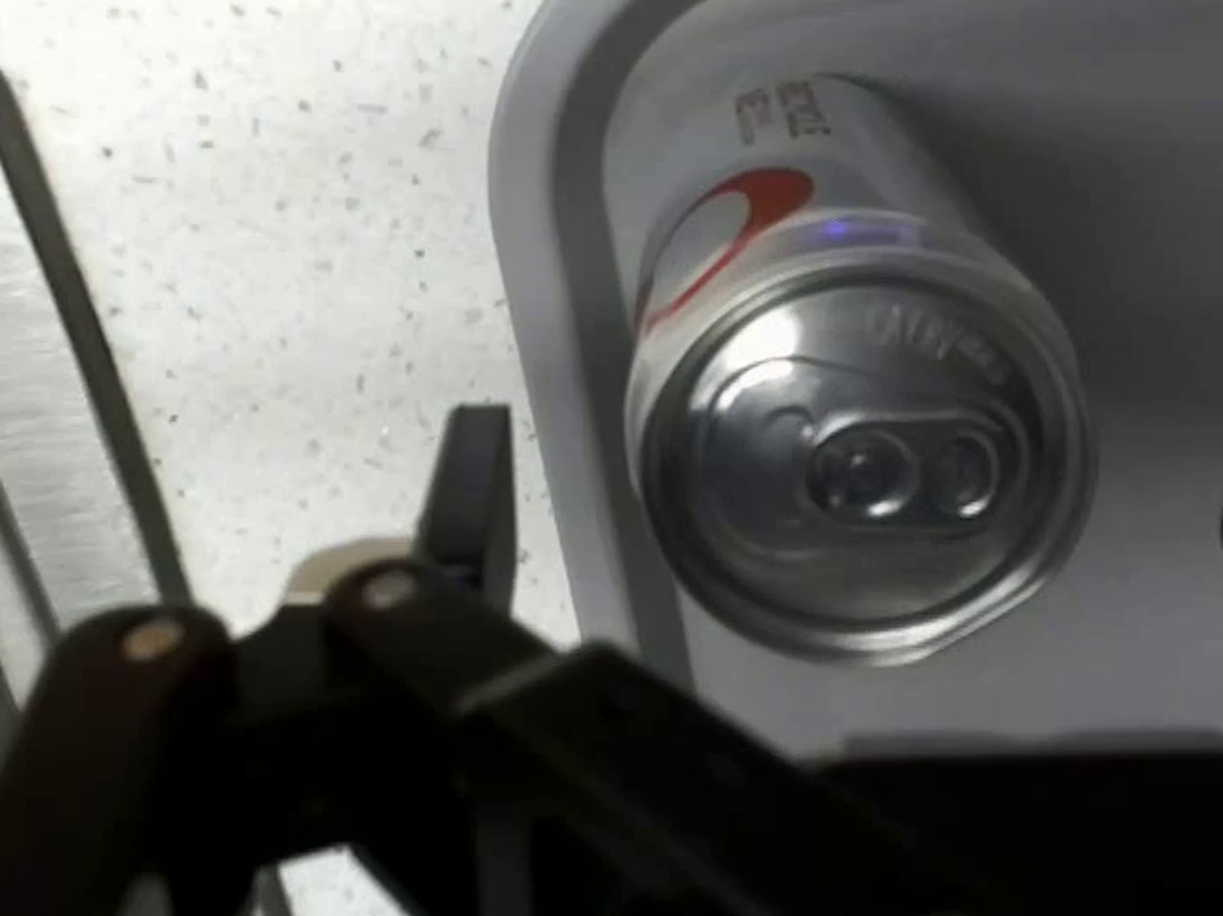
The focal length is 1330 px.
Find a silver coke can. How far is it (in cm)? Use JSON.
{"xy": [857, 409], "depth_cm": 15.5}
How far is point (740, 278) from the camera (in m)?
0.155
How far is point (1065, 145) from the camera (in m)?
0.252
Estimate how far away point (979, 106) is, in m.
0.249
